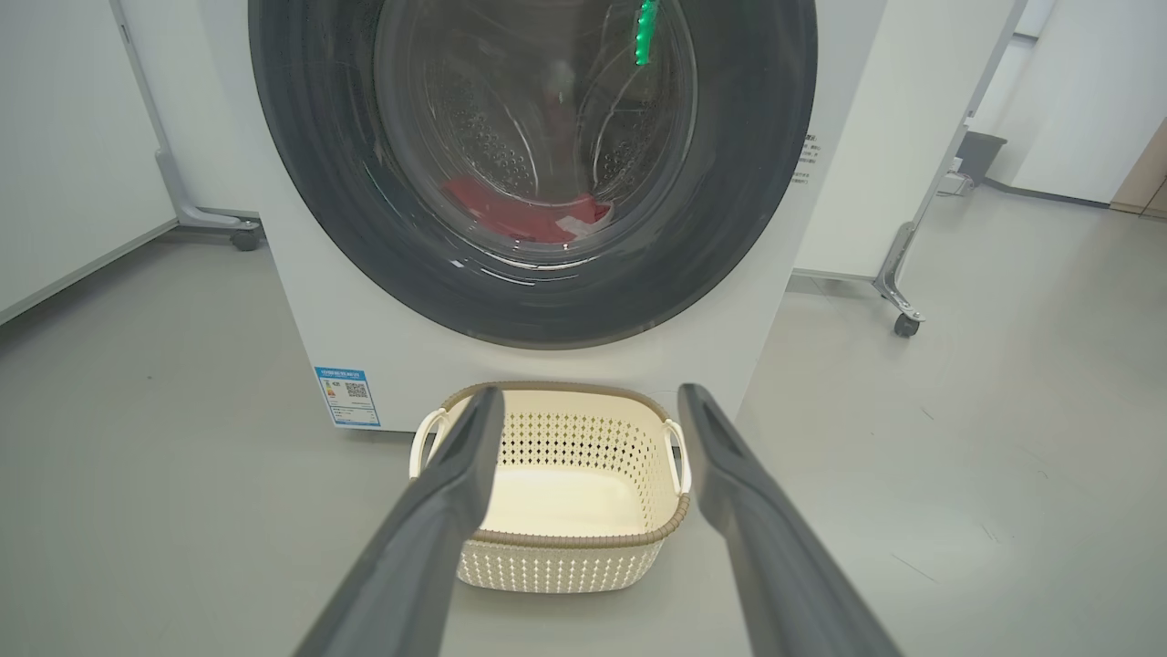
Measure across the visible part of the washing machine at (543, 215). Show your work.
True size ≈ 56.6 cm
Edges: (261, 215), (810, 215)
Apparent size = 810 - 261 = 549 px
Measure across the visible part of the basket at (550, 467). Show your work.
True size ≈ 23.6 cm
Edges: (550, 383), (550, 592)
Apparent size = 592 - 383 = 209 px
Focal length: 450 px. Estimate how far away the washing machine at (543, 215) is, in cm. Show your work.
Depth = focal length · true size / apparent size = 450 · 56.6 / 549 = 46.4 cm
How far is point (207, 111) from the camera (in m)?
0.920
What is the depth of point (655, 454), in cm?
55.0
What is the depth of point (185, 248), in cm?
105.7
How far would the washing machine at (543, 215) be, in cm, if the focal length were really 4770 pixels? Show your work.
Depth = focal length · true size / apparent size = 4770 · 56.6 / 549 = 491.8 cm
